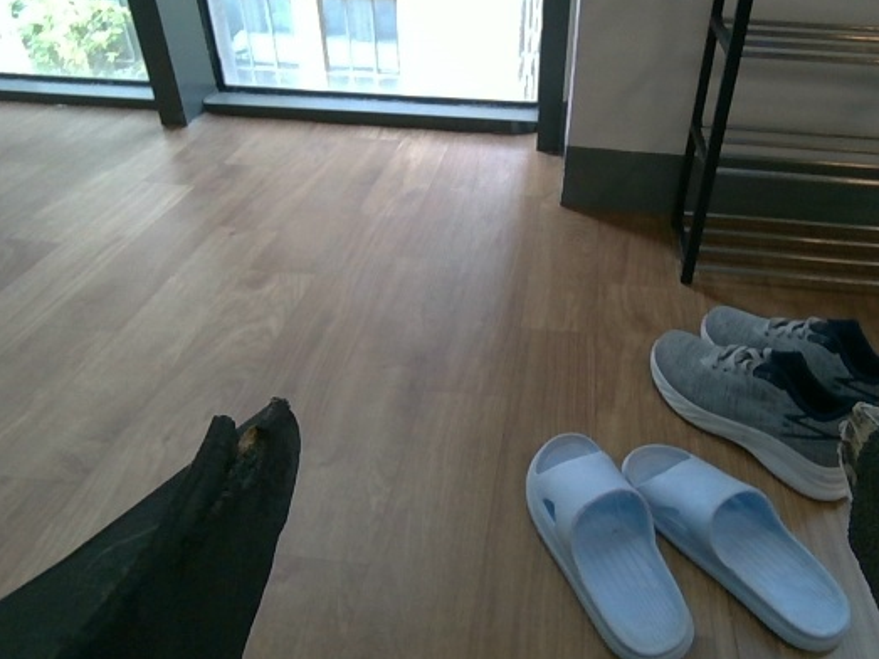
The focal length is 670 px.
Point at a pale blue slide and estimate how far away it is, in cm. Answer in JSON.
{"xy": [718, 520], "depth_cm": 61.3}
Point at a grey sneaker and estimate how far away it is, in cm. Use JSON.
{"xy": [842, 360], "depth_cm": 68.1}
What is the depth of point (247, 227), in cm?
109.0
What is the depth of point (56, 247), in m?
1.023
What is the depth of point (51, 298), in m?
0.921
